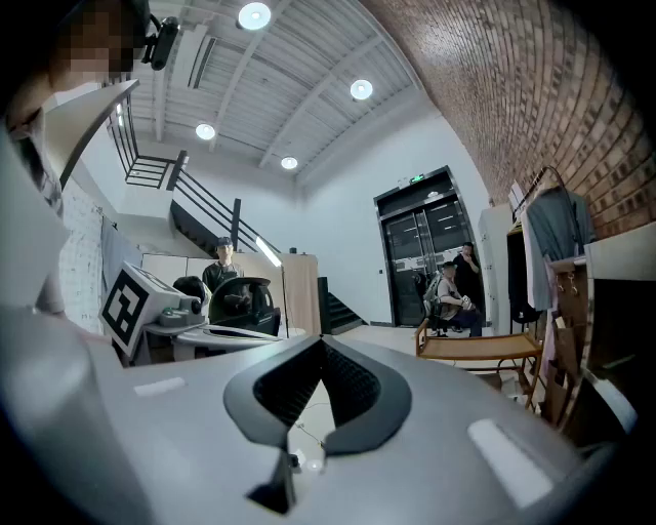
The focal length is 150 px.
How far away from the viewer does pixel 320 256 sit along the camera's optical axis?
501.5 cm

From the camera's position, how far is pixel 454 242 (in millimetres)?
2597

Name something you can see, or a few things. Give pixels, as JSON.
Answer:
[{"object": "cart", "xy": [477, 350]}]

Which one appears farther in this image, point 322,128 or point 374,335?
point 322,128

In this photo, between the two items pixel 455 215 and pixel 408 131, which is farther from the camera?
pixel 408 131

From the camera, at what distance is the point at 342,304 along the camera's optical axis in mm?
4298

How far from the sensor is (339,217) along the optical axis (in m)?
4.556

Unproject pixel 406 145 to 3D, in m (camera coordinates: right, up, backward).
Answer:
(2.032, 2.899, -3.087)

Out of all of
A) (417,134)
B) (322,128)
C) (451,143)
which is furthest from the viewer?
(322,128)

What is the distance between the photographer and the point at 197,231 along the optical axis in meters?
2.956

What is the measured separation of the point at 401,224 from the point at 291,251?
2.875 m

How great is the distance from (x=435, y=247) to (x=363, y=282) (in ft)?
6.196

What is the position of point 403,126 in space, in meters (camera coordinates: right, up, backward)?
(2.072, 3.562, -3.086)

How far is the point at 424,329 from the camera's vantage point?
894mm

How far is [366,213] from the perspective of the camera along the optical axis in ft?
12.877

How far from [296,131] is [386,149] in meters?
2.815

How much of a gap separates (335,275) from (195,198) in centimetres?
437.5

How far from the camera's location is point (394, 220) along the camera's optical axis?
11.811ft
